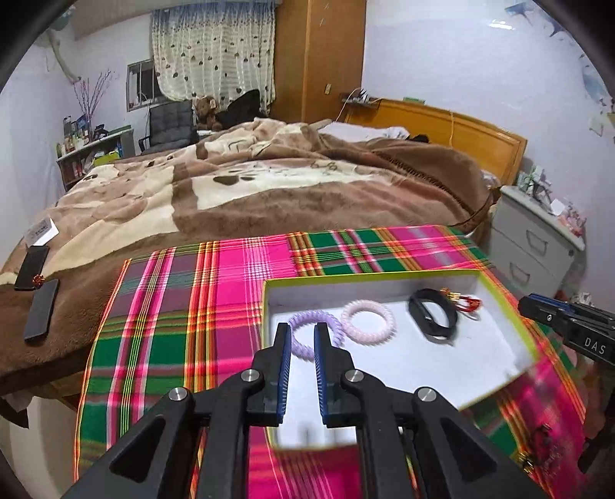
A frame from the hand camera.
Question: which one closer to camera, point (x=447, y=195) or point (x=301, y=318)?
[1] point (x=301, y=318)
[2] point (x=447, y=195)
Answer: 1

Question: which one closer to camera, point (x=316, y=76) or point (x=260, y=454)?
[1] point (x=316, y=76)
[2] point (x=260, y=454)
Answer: 2

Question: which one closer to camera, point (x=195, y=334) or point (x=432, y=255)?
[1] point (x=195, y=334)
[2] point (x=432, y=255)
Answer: 1

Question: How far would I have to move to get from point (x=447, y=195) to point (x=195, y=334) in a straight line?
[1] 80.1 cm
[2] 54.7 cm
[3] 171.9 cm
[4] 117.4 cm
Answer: 1

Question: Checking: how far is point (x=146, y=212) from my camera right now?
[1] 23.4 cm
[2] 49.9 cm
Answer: 2

